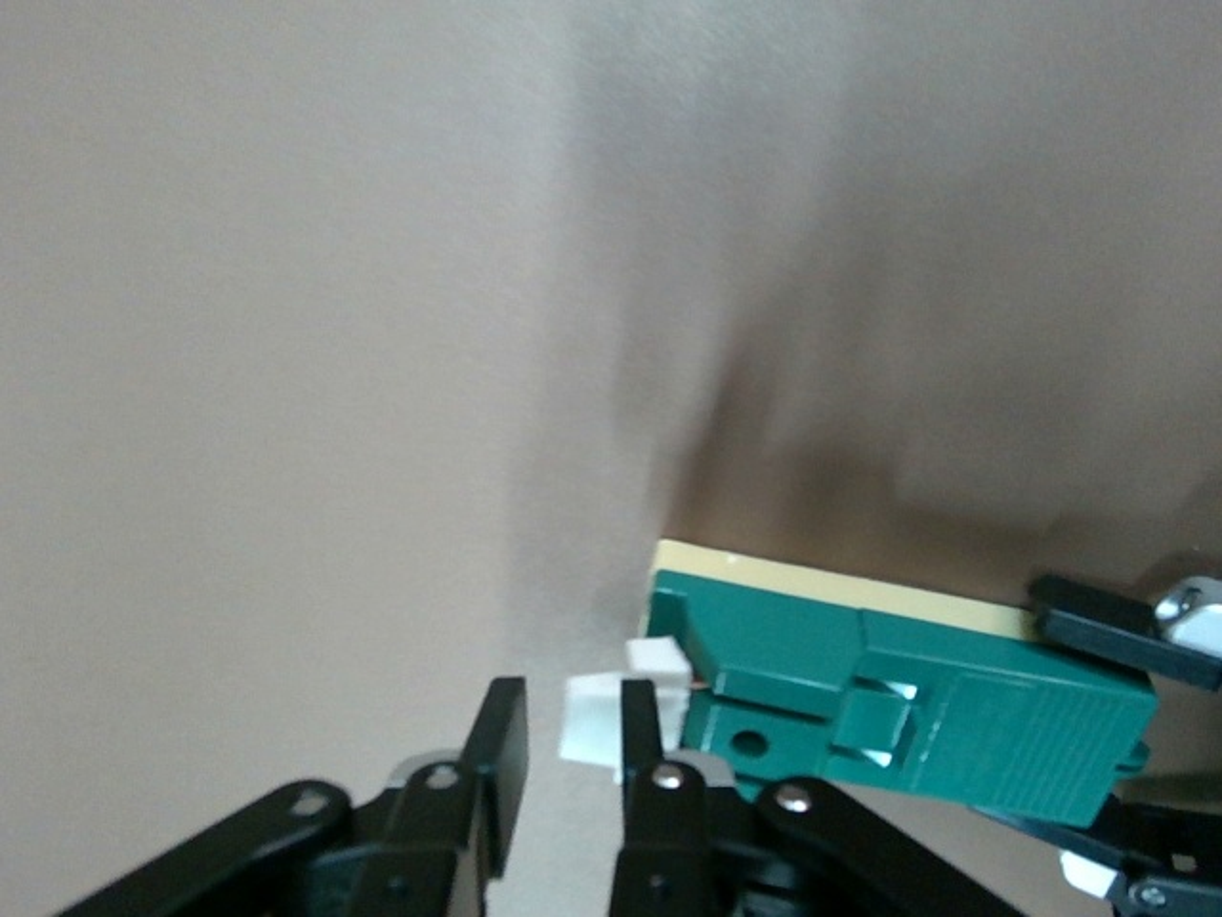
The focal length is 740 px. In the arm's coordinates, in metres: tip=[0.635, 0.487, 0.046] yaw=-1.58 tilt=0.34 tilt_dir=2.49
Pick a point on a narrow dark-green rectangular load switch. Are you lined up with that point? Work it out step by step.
Narrow dark-green rectangular load switch: at (850, 679)
Going straight down, the gripper lands at: (567, 730)
Offset right in the image ≈ 0.062 m
Offset up in the image ≈ 0.008 m
Image right, in the arm's axes = (cos(yaw), sin(yaw)) = (cos(-1.58), sin(-1.58)) = (-0.009, -1.000)
Image up, in the arm's axes = (-sin(yaw), cos(yaw)) = (1.000, -0.009)
Move = offset right · image right + offset up · image up = 0.062 · (-0.009, -1.000) + 0.008 · (1.000, -0.009) = (0.007, -0.062) m
Goal = tip + move = (0.635, 0.487) + (0.007, -0.062) = (0.642, 0.425) m
Length of the move = √(0.007² + (-0.062)²) = 0.062 m
Lined up (within 0.02 m)? 0.062 ≥ 0.02, so no
